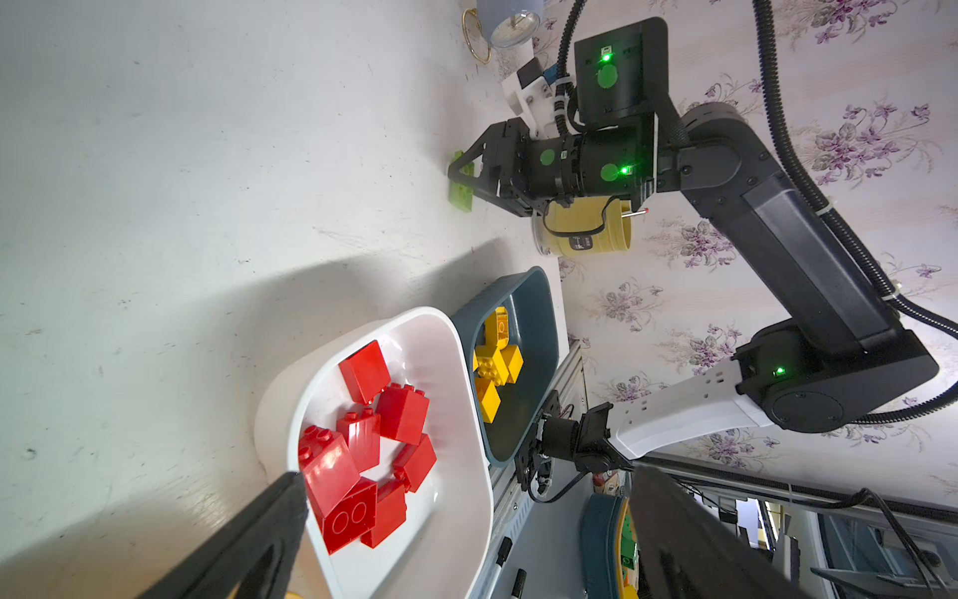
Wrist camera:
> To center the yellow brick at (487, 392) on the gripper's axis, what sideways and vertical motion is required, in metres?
You'd move 0.022 metres right and 0.194 metres down.
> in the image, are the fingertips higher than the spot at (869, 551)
Yes.
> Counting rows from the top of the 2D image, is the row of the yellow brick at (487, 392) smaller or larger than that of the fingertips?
The row number is smaller for the yellow brick at (487, 392).
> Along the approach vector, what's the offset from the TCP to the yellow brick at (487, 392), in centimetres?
25.5 centimetres along the approach axis.
